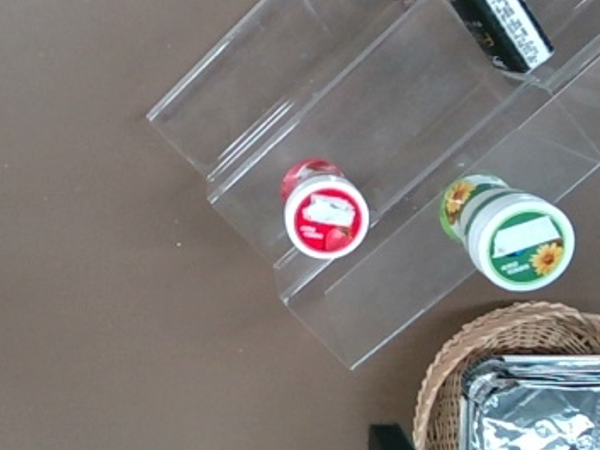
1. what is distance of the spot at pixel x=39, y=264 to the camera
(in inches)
23.9 inches.
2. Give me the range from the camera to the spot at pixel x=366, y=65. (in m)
0.578 meters.
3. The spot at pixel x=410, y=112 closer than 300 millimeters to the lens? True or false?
False.
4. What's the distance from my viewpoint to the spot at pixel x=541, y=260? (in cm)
39.0 centimeters.
